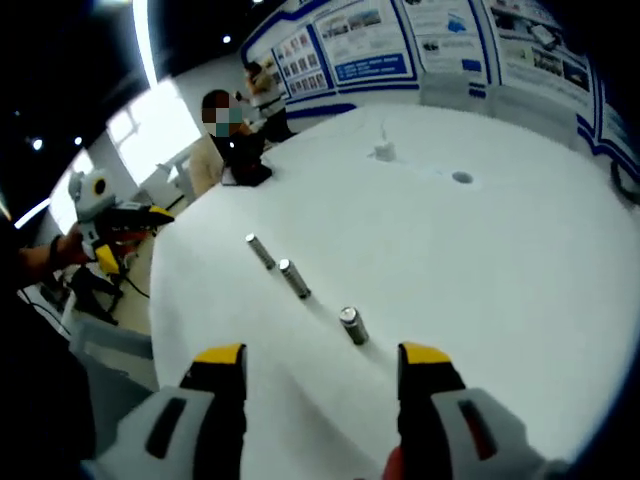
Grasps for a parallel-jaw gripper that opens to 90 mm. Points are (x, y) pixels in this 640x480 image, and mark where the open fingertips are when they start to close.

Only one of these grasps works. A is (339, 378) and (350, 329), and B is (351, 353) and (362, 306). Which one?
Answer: B

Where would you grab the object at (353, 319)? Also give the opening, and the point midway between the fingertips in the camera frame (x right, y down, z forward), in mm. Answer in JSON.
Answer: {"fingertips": [[336, 338], [375, 320]], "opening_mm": 36, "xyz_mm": [27, 68, 164]}

